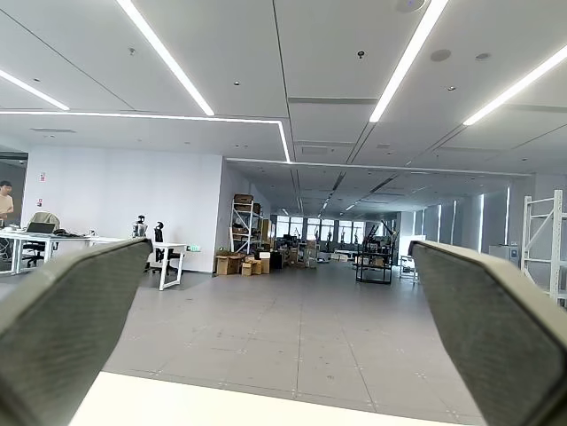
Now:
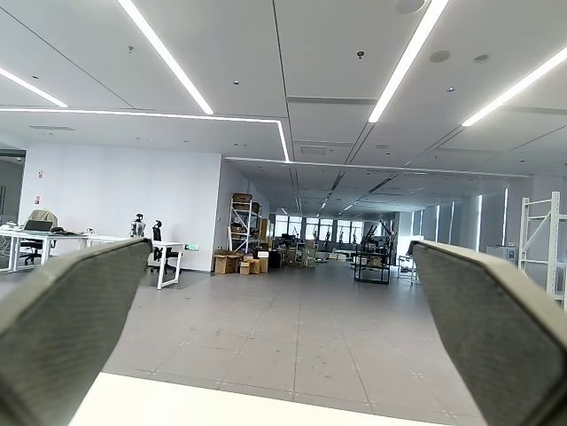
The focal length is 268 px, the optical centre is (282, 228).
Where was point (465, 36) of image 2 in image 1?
[465, 35]
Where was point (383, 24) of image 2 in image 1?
[383, 23]
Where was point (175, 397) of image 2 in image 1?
[178, 396]
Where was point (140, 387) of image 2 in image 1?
[143, 386]
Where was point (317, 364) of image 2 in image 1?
[320, 364]
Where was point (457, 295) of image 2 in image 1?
on the gripper
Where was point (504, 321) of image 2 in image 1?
on the gripper
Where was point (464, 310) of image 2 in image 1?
on the gripper
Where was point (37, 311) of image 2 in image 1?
on the gripper
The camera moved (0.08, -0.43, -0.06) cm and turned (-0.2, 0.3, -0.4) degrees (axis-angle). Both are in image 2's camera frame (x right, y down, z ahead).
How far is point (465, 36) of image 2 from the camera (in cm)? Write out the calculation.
Match in image 1: (465, 35)
Lens distortion: small
With the camera's turn undone = (465, 35) rotated by (0.2, -0.3, 0.4) degrees = (465, 36)
Parallax in x = 465 − 465 = 0 px, too small to triangulate
Estimated depth ≈ 179.8 cm
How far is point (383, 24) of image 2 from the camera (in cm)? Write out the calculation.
Match in image 1: (383, 23)
Lens distortion: small
With the camera's turn undone = (383, 23) rotated by (0.2, -0.3, 0.4) degrees = (383, 23)
Parallax in y = 23 − 24 = -1 px, too small to triangulate
Estimated depth ≈ 178.4 cm
